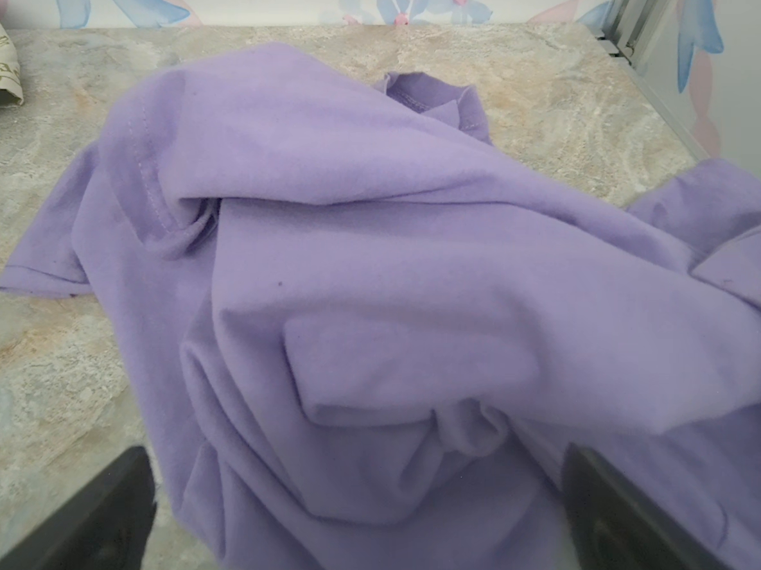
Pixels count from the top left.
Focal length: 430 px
(1) gripper cam: up or down to line up with the cloth at (252,169)?
Solution: Up, in the camera frame.
(2) Is the cloth at (252,169) on the left or right of the gripper as seen in the photo?
Solution: Left!
(3) If I'm looking through this camera, how far away is the cloth at (252,169)?
Solution: Approximately 6.1 inches.
